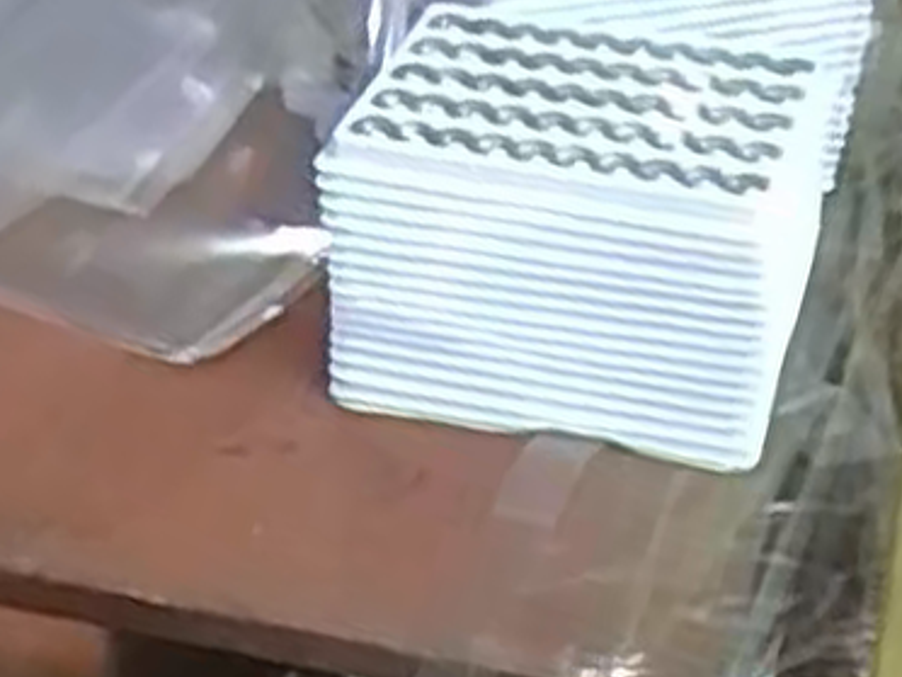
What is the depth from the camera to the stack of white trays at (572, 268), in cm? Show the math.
Edge pixels: (316, 184), (812, 268)
Actual size across the line of sight: about 14.4 cm
Apparent size = sqrt((812 - 316)^2 + (268 - 184)^2) = 503 px
Focal length: about 1790 px
Distance from the camera = focal length * actual size / apparent size = 1790 * 14.4 / 503 = 51.2 cm
